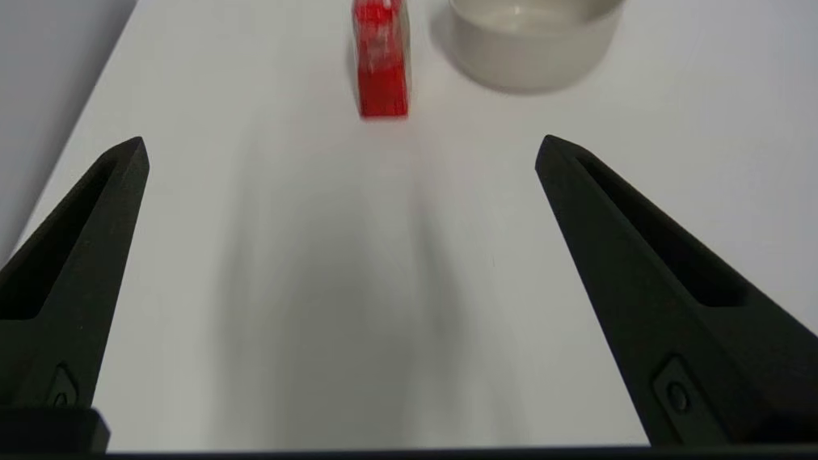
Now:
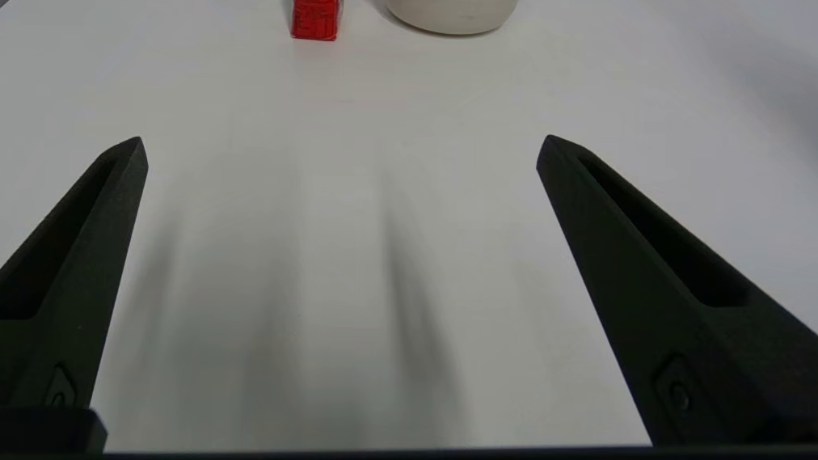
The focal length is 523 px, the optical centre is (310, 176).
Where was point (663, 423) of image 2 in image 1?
on the gripper
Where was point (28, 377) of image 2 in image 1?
on the gripper
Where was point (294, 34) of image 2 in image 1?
[363, 114]
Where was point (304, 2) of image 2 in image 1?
[369, 90]
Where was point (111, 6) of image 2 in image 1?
[180, 99]
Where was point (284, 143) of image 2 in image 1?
[366, 273]
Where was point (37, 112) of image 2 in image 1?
[133, 253]
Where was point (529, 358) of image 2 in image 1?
out of view
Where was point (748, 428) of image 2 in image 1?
on the gripper
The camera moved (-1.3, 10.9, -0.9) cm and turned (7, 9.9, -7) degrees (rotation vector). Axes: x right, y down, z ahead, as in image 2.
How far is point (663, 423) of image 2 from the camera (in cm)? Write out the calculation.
In image 1: it moves with the camera, so can't triangulate
Depth: about 8.0 cm
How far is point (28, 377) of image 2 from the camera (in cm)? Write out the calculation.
In image 1: it moves with the camera, so can't triangulate
Depth: about 6.7 cm
